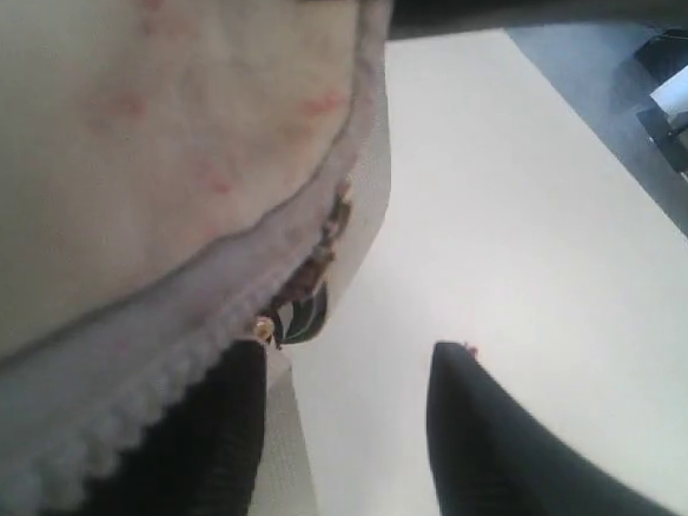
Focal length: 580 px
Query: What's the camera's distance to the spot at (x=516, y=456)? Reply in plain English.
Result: The image puts the spot at (x=516, y=456) at a depth of 79 mm.
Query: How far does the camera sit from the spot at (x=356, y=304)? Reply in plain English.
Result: The depth at the spot at (x=356, y=304) is 295 mm.
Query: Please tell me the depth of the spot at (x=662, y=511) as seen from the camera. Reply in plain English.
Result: From the lens, the spot at (x=662, y=511) is about 68 mm away.
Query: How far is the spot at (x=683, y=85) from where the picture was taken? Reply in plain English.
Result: Measured from the camera, the spot at (x=683, y=85) is 2181 mm away.
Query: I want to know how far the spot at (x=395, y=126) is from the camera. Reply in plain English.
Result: From the lens, the spot at (x=395, y=126) is about 368 mm away.
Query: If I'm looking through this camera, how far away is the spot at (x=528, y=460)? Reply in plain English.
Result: The depth of the spot at (x=528, y=460) is 78 mm.
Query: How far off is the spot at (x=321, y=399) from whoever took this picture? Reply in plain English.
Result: The distance between the camera and the spot at (x=321, y=399) comes out to 266 mm.
